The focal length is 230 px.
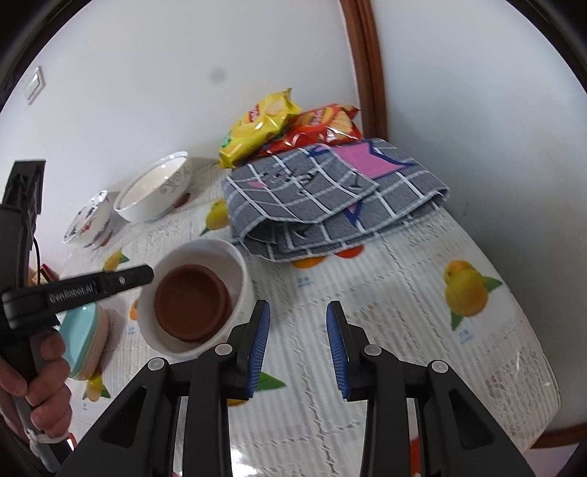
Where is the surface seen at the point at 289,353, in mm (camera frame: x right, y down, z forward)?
(-8, 92, 186)

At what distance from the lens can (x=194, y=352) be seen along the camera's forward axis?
0.142m

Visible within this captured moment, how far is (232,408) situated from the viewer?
0.520 ft

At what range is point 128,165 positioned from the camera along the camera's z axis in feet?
1.396

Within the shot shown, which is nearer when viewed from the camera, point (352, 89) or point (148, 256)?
point (148, 256)

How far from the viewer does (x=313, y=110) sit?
38.8cm

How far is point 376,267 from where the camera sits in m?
0.222

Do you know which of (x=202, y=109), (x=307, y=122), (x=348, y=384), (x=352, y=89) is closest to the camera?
(x=348, y=384)

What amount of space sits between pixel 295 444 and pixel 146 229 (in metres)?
0.421

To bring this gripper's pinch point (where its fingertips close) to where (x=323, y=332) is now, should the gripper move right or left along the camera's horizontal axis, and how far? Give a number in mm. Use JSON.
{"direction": "right", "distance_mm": 22}

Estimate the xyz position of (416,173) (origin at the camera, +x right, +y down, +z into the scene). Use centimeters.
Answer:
(14.5, -9.4, 23.8)

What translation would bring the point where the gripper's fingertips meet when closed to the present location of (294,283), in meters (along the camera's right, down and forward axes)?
(-0.005, -0.002, 0.102)

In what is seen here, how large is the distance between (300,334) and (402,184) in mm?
201

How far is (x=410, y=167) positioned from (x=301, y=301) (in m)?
0.214

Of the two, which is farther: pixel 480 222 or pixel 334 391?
pixel 480 222

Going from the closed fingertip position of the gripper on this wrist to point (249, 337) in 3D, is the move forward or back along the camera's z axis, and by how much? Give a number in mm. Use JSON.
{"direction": "back", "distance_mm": 44}

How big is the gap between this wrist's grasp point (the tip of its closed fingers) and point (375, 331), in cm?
9.2

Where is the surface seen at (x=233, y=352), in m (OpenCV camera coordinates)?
(-0.024, 0.038, 0.075)

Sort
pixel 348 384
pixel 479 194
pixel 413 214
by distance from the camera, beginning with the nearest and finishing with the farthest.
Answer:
pixel 348 384 < pixel 413 214 < pixel 479 194

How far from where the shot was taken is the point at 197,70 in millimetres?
340

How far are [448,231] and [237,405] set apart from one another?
292mm

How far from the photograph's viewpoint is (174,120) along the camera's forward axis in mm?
402

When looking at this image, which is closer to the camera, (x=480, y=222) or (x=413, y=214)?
(x=413, y=214)

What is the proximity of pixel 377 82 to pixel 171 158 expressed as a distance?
515 millimetres

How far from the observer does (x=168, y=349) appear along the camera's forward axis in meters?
0.159

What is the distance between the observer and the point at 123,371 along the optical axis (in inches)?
7.52

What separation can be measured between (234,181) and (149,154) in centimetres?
33.6
